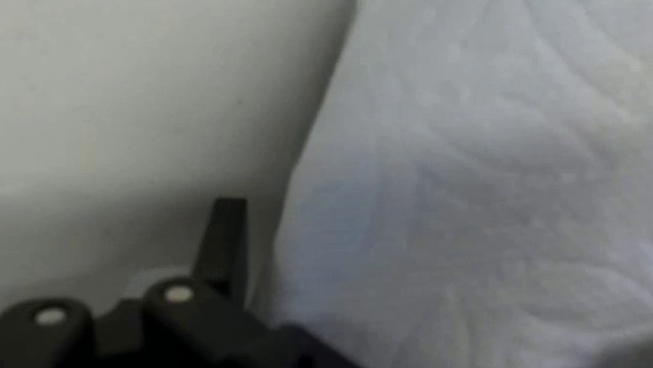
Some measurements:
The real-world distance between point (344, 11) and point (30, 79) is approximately 66 millimeters.
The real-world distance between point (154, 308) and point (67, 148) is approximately 50 millimeters.
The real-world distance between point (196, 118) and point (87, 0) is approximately 33 millimeters.
